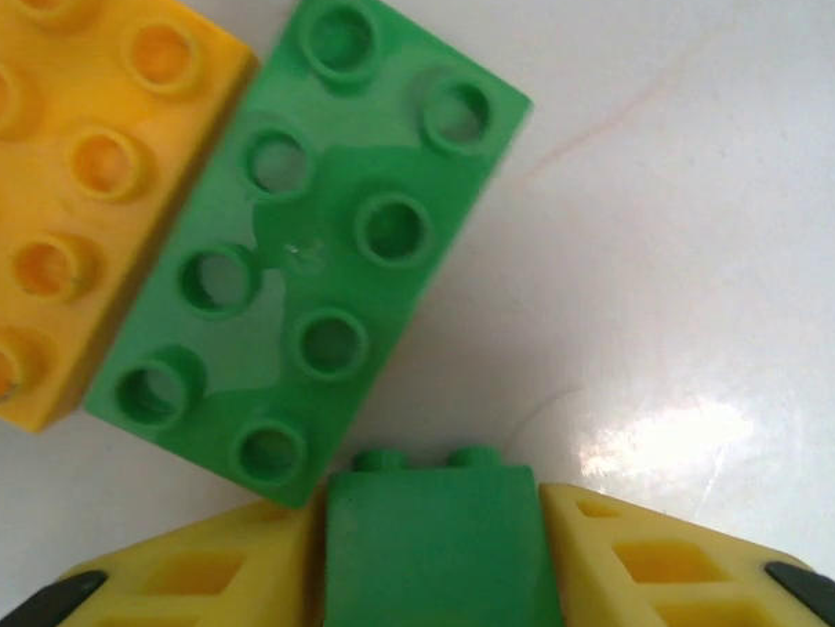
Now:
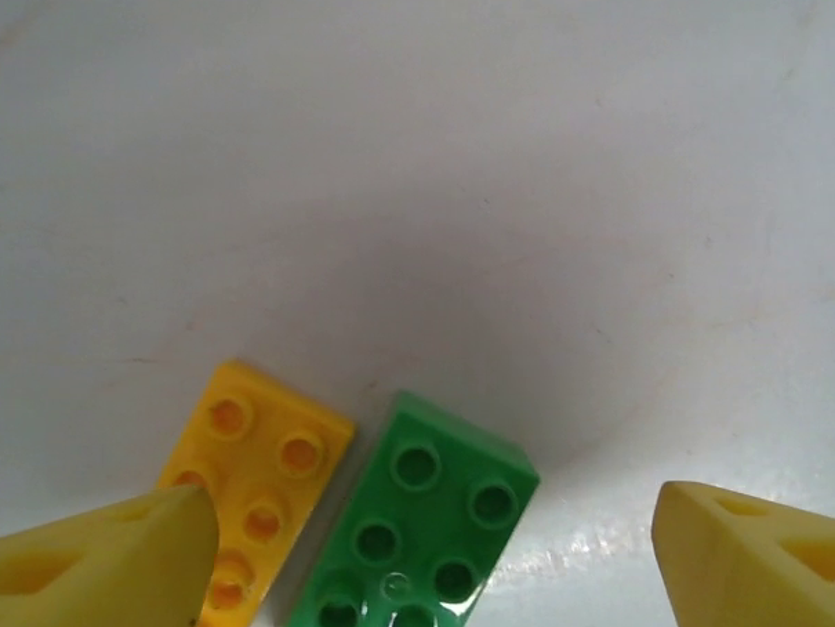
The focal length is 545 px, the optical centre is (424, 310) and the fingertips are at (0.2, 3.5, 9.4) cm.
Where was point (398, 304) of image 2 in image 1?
out of view
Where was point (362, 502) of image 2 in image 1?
[254, 97]
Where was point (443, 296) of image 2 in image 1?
out of view
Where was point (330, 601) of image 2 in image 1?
[205, 247]
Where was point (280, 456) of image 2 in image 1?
[132, 49]
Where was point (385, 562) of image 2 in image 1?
[290, 195]
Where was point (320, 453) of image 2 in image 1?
[197, 57]
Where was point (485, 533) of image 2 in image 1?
[449, 158]
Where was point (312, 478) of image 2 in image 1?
[184, 98]
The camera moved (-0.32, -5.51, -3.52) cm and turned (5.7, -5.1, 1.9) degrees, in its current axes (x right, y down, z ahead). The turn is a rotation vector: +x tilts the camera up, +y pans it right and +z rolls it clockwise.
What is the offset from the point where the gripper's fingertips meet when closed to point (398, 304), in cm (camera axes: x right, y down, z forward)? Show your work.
In image 1: out of view, so can't triangulate
Depth by eye ≈ 12.3 cm
Right of the camera = (x - centre x) · depth / focal length = (398 - 424) · 12.3 / 545 = -0.6 cm
Down from the camera = (y - centre y) · depth / focal length = (304 - 310) · 12.3 / 545 = -0.1 cm
From the fingertips = (right, down, depth) - fingertips = (-0.6, -0.1, 12.3) - (0.2, 3.5, 9.4) = (-0.8, -3.6, 2.9) cm
If I closed now, would that point be between the fingertips? no
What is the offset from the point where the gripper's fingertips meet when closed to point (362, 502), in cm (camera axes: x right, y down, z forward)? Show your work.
In image 1: (254, 97)
Lens distortion: small
Corrected for the turn = (254, 97) rotated by (-5.7, 5.1, -1.9) degrees = (305, 166)
Shift in y = 166 - 502 = -336 px
Pixels from centre = 166 - 310 = -144 px
Depth = (focal length · move down - pixels from centre · move ahead) / shift = (545 · (-5.51) - (-144) · (-3.52)) / (-336) = (-3002.95 - 506.88) / (-336) = -3509.83 / (-336) = 10.4 cm
Right of the camera = (x - centre x) · depth / focal length = (362 - 424) · 10.4 / 545 = -1.2 cm
Down from the camera = (y - centre y) · depth / focal length = (502 - 310) · 10.4 / 545 = 3.7 cm
From the fingertips = (right, down, depth) - fingertips = (-1.2, 3.7, 10.4) - (0.2, 3.5, 9.4) = (-1.4, 0.2, 1.0) cm
If I closed now, would that point be between the fingertips? maybe
